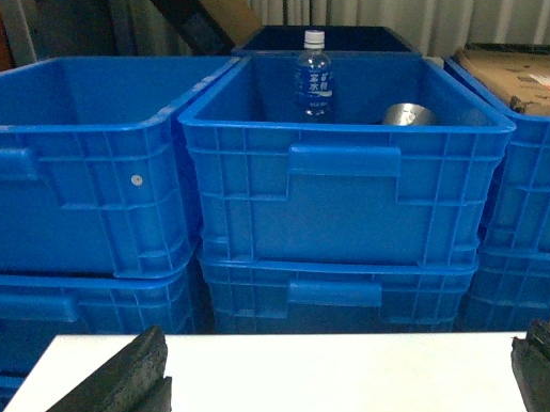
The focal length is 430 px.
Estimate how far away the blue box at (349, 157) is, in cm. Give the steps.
Real span ≈ 29.0 cm
Endpoints: (190, 153), (498, 162)
Apparent span = sqrt((498 - 190)^2 + (162 - 153)^2) = 308 px
Distance = focal length * real span / apparent span = 430 * 29.0 / 308 = 40.5 cm
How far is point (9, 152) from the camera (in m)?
0.365
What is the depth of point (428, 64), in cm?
69.7
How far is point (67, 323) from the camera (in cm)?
47.9
